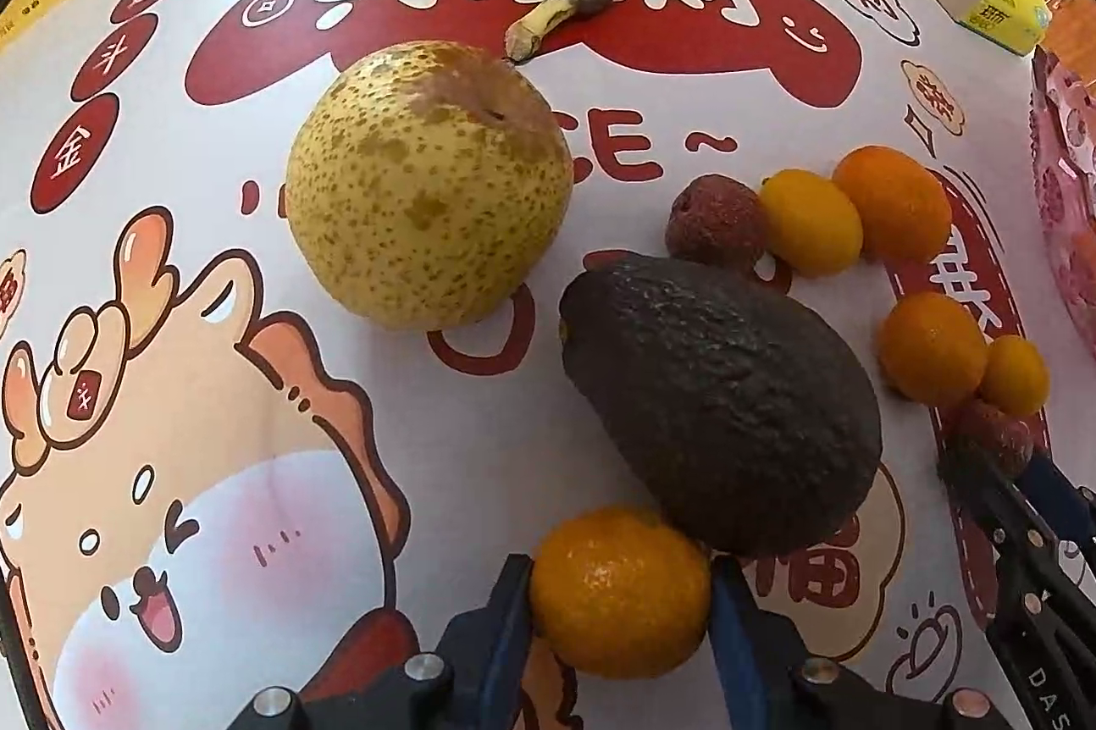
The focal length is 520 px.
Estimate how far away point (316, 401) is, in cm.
12.1
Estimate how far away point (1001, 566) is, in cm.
12.1
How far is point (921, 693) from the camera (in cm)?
15.6
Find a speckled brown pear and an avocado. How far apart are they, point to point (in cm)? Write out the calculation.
Speckled brown pear: at (430, 168), depth ≈ 7.8 cm
Avocado: at (741, 410), depth ≈ 9.5 cm
Offset in the image plane ≈ 7.0 cm
Depth offset = 9.5 - 7.8 = 1.7 cm
Total distance = sqrt(offset in the image plane^2 + depth offset^2) = sqrt(7.0^2 + 1.7^2) = 7.2 cm
